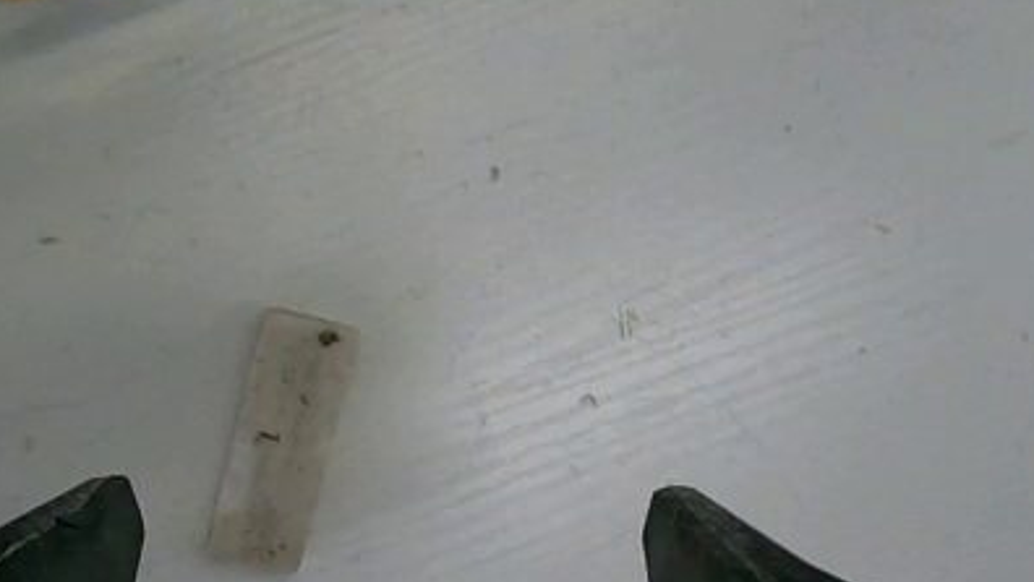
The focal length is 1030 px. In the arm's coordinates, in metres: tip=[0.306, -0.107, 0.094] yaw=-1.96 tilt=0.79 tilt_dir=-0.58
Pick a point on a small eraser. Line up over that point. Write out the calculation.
Small eraser: at (306, 356)
Going straight down, the gripper lands at: (340, 437)
Offset right in the image ~ -0.007 m
Offset up in the image ~ 0.017 m
Image right, in the arm's axes = (cos(yaw), sin(yaw)) = (cos(-1.96), sin(-1.96)) = (-0.379, -0.925)
Image up, in the arm's axes = (-sin(yaw), cos(yaw)) = (0.925, -0.379)
Move = offset right * image right + offset up * image up = -0.007 * (-0.379, -0.925) + 0.017 * (0.925, -0.379) = (0.018, 0.000) m
Goal = tip + move = (0.306, -0.107) + (0.018, 0.000) = (0.324, -0.107) m
Length of the move = sqrt(0.018**2 + 0.000**2) = 0.018 m
Already lined up (within 0.02 m)? 0.018 < 0.02, so yes
